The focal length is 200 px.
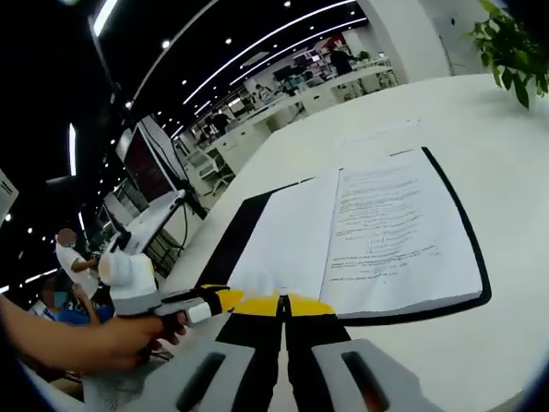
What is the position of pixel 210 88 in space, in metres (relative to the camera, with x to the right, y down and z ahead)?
(-2.034, -3.744, 5.146)

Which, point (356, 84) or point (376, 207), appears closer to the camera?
point (376, 207)

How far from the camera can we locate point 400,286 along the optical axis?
0.502 feet

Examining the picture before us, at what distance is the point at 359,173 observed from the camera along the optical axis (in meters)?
0.34

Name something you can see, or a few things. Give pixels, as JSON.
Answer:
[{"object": "folder", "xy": [457, 225]}]

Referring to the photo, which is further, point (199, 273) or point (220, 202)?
point (220, 202)

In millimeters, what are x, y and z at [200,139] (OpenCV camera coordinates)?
(-2240, -2037, 5379)

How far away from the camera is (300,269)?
0.26 m

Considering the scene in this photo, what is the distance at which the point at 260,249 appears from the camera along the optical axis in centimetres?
34.5

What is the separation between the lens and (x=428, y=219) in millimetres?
185

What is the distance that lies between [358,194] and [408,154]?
142 millimetres

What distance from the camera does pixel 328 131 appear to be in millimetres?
651

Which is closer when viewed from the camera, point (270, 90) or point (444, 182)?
point (444, 182)

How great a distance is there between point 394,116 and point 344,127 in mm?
183

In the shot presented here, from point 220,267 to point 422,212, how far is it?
14.68 inches

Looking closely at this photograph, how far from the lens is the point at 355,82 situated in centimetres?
358.0

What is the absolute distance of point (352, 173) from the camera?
0.35 metres

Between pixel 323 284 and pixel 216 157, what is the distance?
10.678 ft
